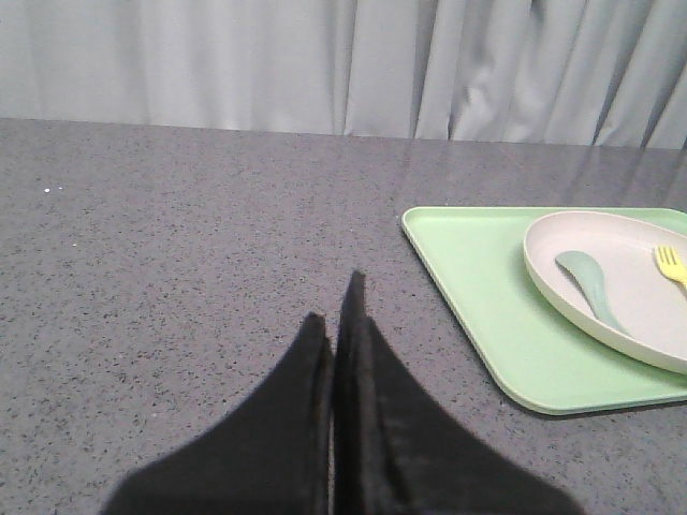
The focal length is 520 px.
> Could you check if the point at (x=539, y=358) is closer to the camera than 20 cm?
No
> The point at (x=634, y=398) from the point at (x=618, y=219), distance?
25.5 cm
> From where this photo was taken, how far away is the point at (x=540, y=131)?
82.4 cm
